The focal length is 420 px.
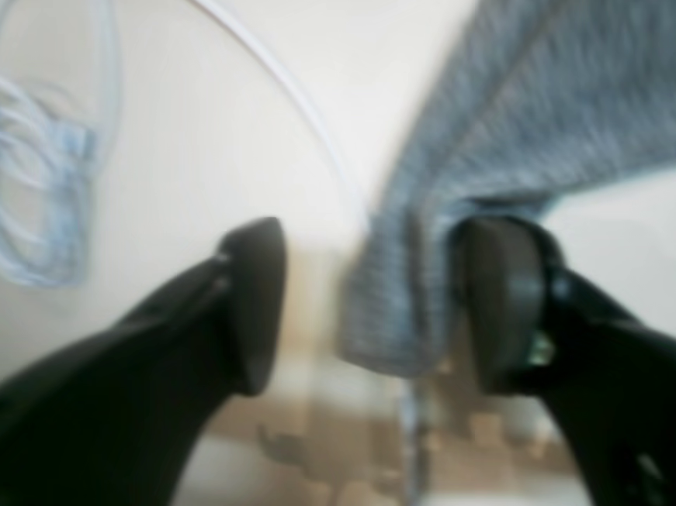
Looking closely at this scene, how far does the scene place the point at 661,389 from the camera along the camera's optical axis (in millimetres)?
56

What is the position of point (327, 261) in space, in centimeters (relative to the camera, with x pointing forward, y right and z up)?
(15.2, -0.3, -0.3)

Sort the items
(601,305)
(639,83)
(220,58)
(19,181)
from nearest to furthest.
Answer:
(601,305), (639,83), (220,58), (19,181)

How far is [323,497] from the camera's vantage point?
18.2 cm

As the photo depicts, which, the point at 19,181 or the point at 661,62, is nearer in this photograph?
the point at 661,62

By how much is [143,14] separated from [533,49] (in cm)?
14.0

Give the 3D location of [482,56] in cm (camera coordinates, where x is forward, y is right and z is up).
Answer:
(11.3, 4.0, 5.4)

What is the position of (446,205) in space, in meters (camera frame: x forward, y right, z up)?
(0.112, 0.030, 0.013)

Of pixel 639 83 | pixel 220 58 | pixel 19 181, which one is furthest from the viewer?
pixel 19 181

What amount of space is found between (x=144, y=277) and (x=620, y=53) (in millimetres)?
197

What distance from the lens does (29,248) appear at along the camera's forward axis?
0.24m

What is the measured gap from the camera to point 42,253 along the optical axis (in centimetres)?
23.4

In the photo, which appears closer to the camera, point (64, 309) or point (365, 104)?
point (365, 104)

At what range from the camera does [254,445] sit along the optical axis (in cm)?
19.5

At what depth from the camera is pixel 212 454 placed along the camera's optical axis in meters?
0.21

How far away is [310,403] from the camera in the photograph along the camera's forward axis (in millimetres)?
173

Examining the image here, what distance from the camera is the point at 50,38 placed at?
7.58 inches

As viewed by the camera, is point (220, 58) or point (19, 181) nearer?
point (220, 58)

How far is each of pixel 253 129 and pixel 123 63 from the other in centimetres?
6.6

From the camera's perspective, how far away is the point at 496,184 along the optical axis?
0.11 metres

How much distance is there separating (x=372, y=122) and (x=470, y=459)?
4.73 inches

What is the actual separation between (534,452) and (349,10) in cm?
15.2

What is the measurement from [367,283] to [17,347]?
245 mm
